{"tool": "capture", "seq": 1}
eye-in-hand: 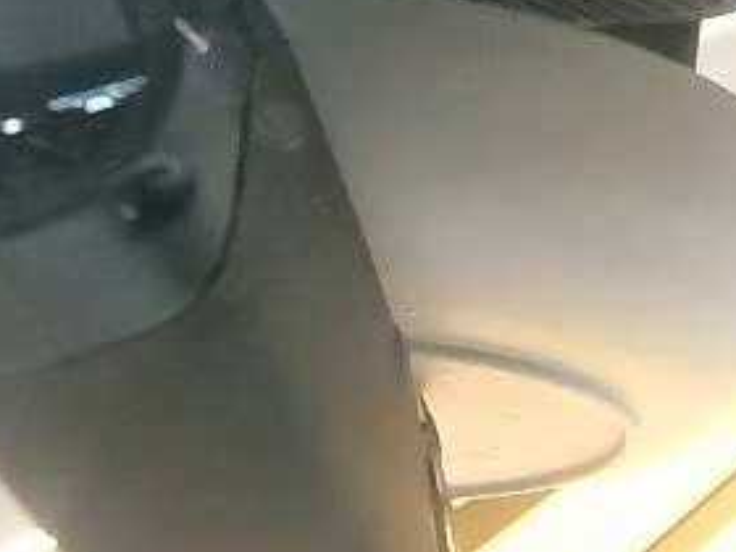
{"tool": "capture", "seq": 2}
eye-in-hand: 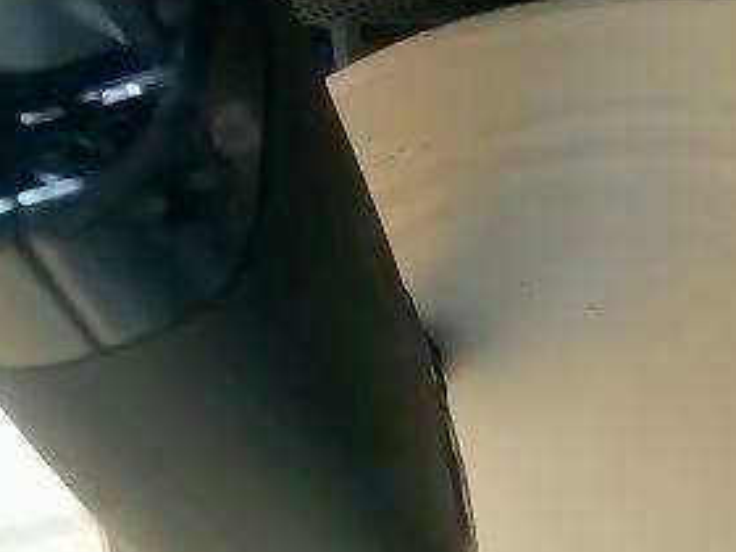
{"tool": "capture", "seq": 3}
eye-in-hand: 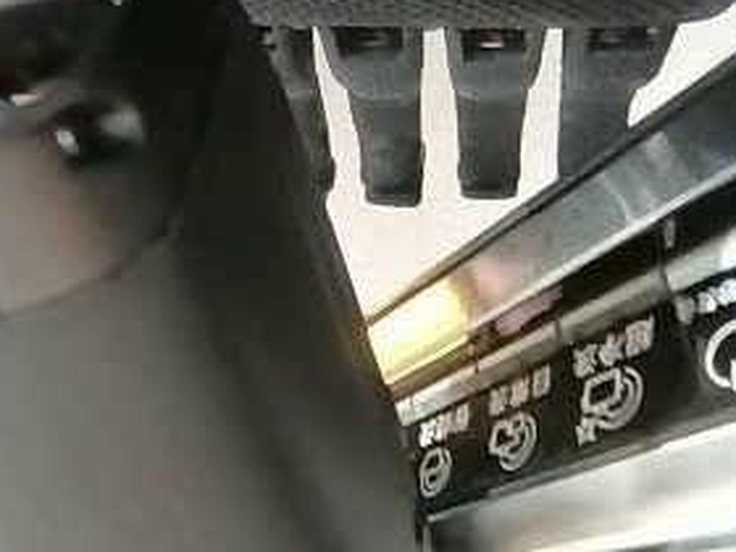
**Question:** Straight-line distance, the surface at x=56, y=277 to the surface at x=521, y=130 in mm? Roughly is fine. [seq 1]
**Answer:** 48 millimeters or so.

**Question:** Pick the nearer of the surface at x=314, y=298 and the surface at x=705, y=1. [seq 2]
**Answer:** I'd say the surface at x=314, y=298.

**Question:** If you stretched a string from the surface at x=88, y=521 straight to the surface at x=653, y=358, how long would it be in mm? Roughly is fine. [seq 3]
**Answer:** Best guess: 63 millimeters.

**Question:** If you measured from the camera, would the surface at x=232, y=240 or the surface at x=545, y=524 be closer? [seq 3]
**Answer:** Looks like the surface at x=232, y=240.

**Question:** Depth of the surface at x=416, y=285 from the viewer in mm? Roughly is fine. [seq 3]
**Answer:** About 140 millimeters.

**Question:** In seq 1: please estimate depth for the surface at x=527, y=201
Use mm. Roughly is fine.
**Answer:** Depth: 89 millimeters.

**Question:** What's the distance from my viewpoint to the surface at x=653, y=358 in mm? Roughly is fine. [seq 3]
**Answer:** 91 millimeters, roughly.

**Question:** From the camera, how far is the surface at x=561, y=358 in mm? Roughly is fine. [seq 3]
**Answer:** I'd say 104 millimeters.

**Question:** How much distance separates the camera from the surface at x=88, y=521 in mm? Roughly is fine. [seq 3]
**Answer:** Looks like 64 millimeters.

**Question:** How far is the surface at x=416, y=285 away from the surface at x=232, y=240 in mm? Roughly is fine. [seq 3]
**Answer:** Best guess: 82 millimeters.

